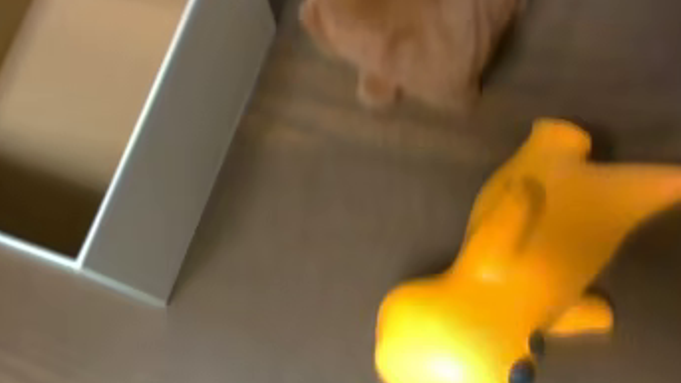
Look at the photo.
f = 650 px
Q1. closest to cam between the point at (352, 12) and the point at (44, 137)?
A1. point at (352, 12)

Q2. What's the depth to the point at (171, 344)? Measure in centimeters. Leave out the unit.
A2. 34.2

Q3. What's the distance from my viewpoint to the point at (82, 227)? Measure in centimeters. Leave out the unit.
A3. 37.0

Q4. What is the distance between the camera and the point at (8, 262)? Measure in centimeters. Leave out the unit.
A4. 36.8

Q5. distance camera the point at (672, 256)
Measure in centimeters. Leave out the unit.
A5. 33.3

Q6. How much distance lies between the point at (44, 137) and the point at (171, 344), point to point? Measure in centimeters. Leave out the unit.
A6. 16.3

